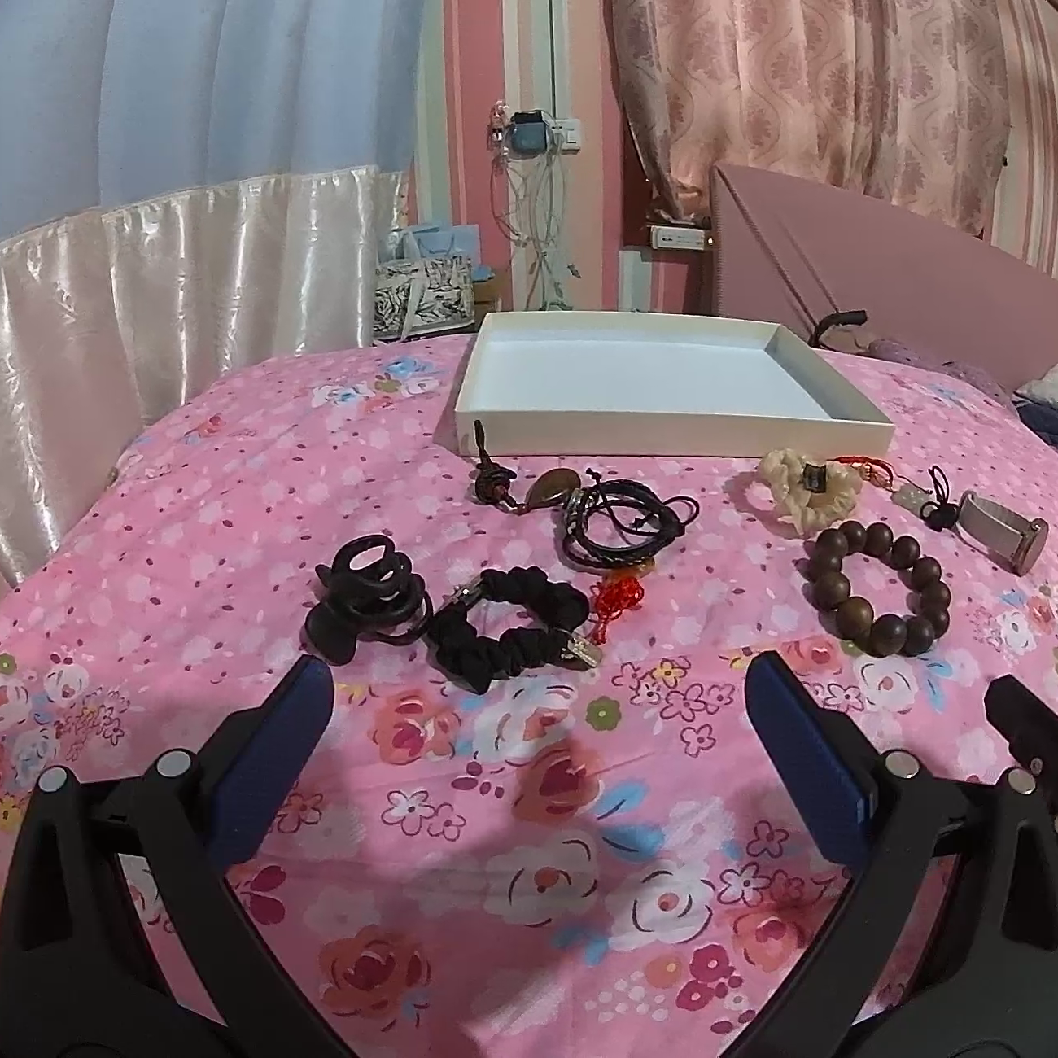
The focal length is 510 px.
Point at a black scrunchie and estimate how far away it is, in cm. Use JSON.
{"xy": [475, 659], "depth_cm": 18.8}
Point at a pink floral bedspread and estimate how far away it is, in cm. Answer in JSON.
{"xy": [547, 861], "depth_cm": 13.7}
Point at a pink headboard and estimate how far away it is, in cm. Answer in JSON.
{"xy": [805, 251], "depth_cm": 104.4}
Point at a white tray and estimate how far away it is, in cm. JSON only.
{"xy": [552, 383], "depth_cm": 41.5}
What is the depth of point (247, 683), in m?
0.185
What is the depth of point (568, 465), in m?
0.320
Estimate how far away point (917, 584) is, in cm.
22.2
